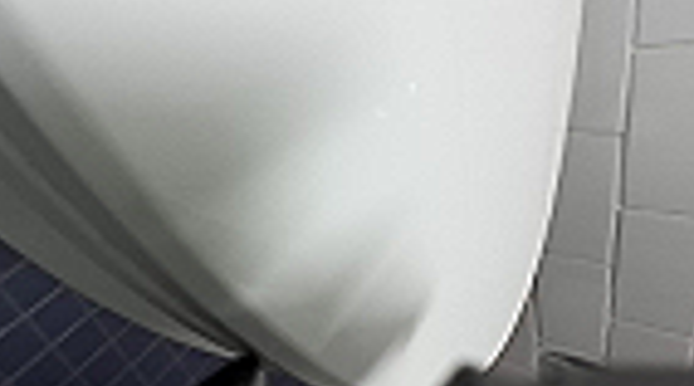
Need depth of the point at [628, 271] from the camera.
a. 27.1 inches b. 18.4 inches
b
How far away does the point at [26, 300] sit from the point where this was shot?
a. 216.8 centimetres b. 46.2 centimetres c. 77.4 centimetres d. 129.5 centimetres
b
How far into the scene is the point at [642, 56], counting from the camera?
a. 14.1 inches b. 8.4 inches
a
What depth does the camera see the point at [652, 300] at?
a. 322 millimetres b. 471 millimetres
b
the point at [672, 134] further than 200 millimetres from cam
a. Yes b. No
a
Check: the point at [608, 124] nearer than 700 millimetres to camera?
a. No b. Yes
b
